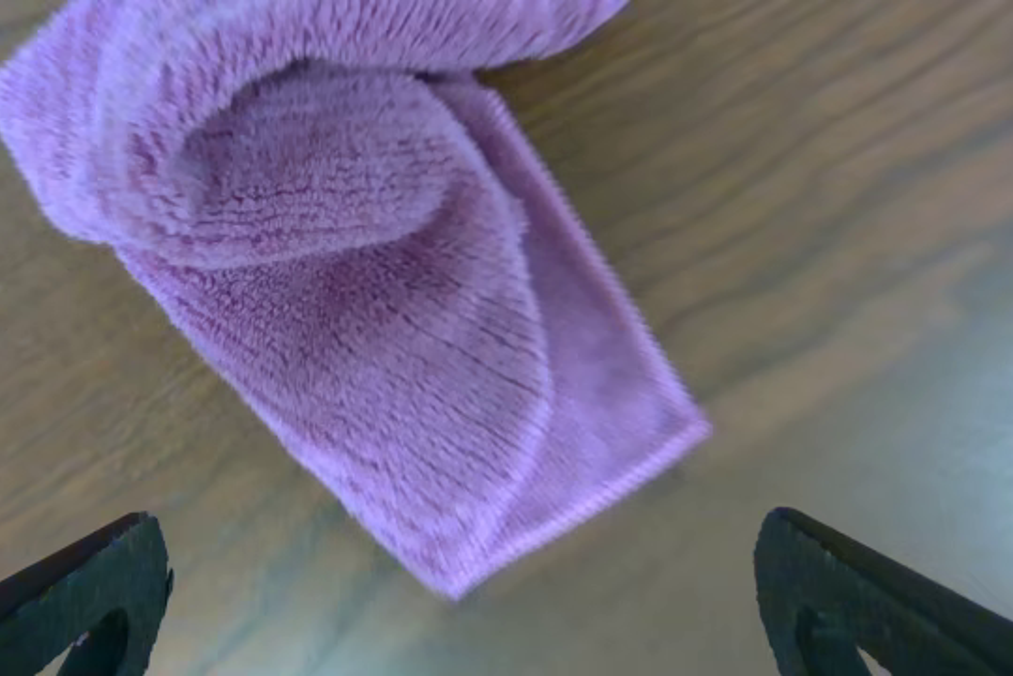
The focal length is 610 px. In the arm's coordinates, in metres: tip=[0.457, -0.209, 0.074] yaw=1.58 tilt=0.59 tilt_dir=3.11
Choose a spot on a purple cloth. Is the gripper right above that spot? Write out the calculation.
Purple cloth: pixel (267, 141)
Going straight down, the gripper lands at: (445, 507)
Gap right in the picture ≈ -0.044 m
Gap up in the picture ≈ 0.088 m
Picture right, in the arm's axes = (cos(yaw), sin(yaw)) = (cos(1.58), sin(1.58)) = (-0.009, 1.000)
Picture up, in the arm's axes = (-sin(yaw), cos(yaw)) = (-1.000, -0.009)
Move = gap right × picture right + gap up × picture up = -0.044 × (-0.009, 1.000) + 0.088 × (-1.000, -0.009) = (-0.088, -0.045) m
Goal = tip + move = (0.457, -0.209) + (-0.088, -0.045) = (0.369, -0.254) m
Distance to move = √((-0.088)² + (-0.045)²) = 0.099 m
Lined up (within 0.02 m)? 0.099 ≥ 0.02, so no
